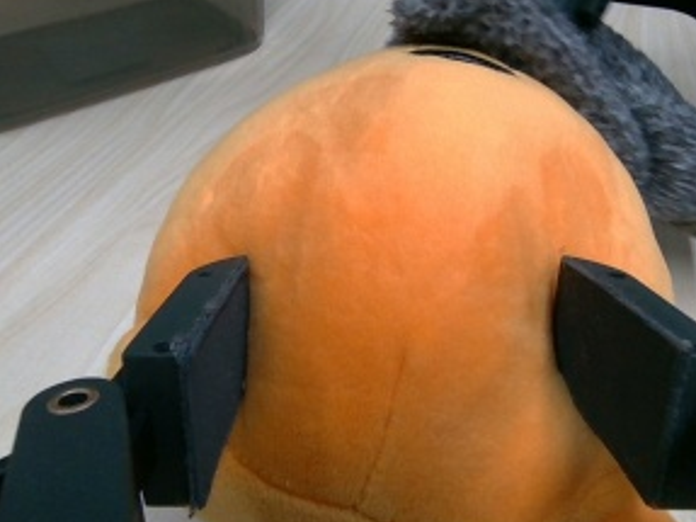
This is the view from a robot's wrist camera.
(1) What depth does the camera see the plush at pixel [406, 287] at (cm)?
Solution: 8.5cm.
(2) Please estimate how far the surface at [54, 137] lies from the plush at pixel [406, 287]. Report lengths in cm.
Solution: Approximately 25.9cm.
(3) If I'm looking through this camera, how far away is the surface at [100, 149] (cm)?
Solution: Maybe 26.7cm.
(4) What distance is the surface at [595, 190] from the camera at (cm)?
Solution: Depth: 10.2cm.
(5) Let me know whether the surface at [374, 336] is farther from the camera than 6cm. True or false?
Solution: True
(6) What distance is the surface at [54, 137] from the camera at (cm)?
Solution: Estimated at 27.5cm.
